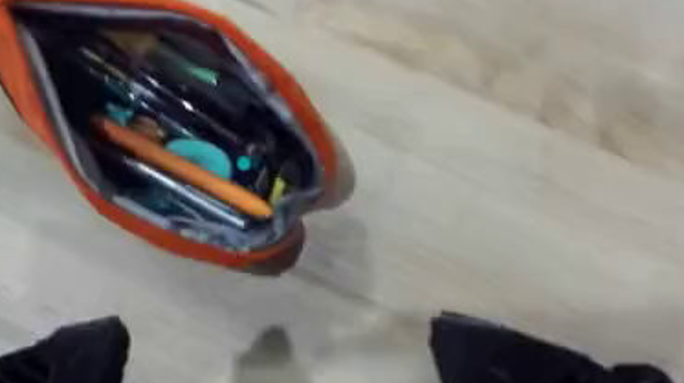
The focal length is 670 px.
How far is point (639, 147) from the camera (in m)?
0.367
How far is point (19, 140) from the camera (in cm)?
41.4
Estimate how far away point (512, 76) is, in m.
0.378
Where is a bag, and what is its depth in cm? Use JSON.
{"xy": [158, 120], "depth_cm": 36.7}
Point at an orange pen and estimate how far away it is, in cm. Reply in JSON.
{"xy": [184, 171], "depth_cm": 34.9}
